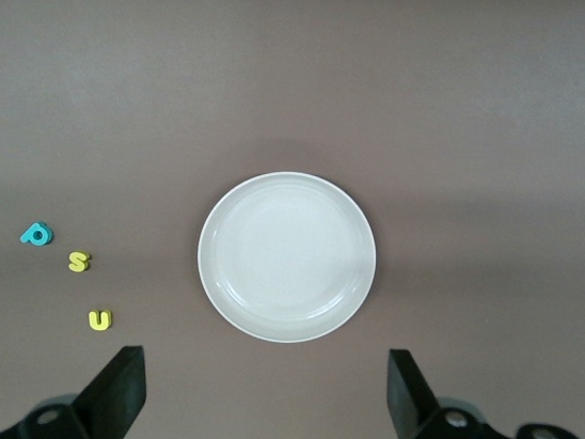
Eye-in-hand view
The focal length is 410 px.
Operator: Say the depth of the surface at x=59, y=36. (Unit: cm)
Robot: 44.4
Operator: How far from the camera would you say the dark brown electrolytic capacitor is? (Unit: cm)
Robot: no dark brown electrolytic capacitor visible
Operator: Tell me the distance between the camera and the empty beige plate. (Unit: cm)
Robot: 48.5
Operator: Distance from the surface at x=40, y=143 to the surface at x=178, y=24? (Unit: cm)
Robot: 21.0
